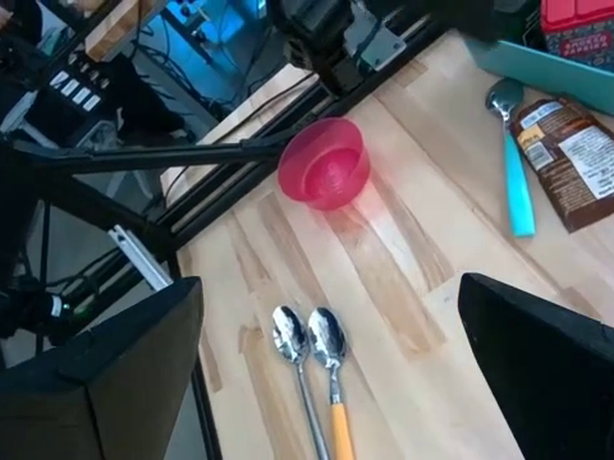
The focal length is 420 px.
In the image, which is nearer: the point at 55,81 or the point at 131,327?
the point at 131,327

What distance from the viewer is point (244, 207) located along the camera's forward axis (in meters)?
0.61

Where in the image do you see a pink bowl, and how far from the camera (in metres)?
(324, 162), 0.548 metres

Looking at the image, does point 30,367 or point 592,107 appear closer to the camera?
point 30,367

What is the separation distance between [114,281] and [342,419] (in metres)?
0.47

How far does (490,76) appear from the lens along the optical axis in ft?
1.56

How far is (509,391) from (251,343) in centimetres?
43.4

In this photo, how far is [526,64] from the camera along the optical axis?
40.0cm

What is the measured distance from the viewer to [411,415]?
1.216ft

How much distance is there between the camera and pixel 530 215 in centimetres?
37.9

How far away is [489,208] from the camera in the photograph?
41.3 cm

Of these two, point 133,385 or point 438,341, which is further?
point 438,341

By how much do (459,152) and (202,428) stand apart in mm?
427

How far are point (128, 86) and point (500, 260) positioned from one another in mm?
1642

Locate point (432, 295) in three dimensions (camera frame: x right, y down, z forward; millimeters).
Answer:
(122, 64, 407)

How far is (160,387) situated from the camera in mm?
81

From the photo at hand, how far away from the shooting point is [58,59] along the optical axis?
1454 millimetres

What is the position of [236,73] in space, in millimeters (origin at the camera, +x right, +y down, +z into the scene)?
(-381, -837, 2212)
